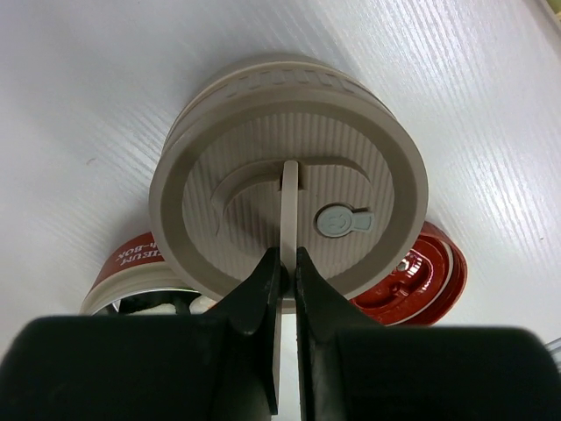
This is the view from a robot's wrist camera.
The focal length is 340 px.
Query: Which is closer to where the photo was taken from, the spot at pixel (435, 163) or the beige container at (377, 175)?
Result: beige container at (377, 175)
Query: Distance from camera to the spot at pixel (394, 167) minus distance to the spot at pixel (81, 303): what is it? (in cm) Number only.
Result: -11
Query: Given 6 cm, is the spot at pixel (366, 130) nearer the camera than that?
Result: no
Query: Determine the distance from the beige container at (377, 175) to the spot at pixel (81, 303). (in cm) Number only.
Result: 23
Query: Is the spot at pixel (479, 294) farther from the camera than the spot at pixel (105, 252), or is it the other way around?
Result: spot at pixel (479, 294)
